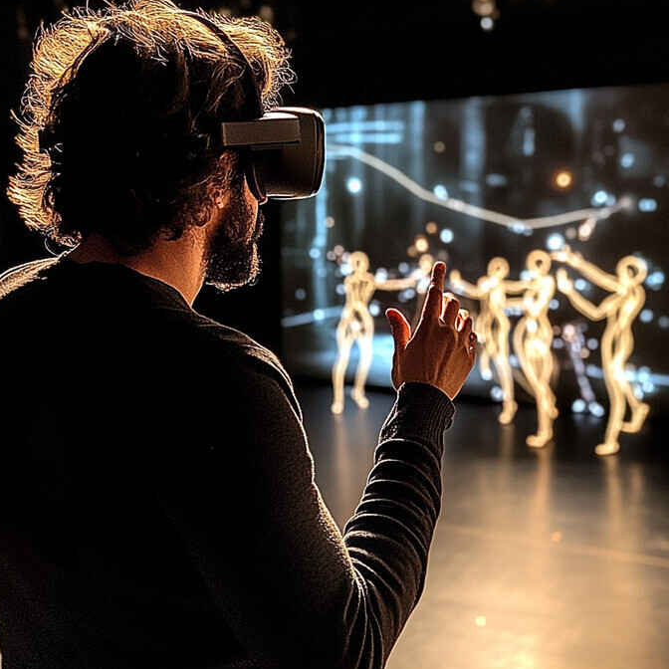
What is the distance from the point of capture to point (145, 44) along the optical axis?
78 centimetres

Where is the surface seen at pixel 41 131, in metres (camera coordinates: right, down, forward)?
(-0.27, -0.18, 0.85)

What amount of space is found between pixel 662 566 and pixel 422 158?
11.8ft

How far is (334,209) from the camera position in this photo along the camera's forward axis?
659cm

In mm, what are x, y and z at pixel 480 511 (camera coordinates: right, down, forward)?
(602, 730, 3858)

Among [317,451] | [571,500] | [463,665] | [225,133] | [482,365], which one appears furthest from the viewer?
[482,365]

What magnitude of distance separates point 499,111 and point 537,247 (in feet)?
2.87

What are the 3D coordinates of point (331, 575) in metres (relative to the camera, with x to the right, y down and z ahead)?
(0.00, 0.19, 0.74)

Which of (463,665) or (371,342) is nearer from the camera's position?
(463,665)

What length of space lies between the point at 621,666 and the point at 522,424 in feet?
9.95

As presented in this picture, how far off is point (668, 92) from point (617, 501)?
2.52m

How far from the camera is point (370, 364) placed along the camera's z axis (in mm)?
6448

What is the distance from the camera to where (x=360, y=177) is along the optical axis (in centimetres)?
647

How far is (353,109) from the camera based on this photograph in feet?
20.9

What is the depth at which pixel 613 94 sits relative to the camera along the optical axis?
5.42 m

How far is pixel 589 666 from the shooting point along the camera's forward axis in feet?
8.23

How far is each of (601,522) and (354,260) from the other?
2956mm

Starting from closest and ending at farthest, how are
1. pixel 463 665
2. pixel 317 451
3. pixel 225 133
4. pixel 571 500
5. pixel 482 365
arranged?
pixel 225 133, pixel 463 665, pixel 571 500, pixel 317 451, pixel 482 365

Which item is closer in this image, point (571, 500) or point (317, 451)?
point (571, 500)

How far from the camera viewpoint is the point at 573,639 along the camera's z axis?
267 cm

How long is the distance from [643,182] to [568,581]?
9.89 ft

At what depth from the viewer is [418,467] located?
0.87 meters

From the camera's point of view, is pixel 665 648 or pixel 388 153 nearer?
pixel 665 648
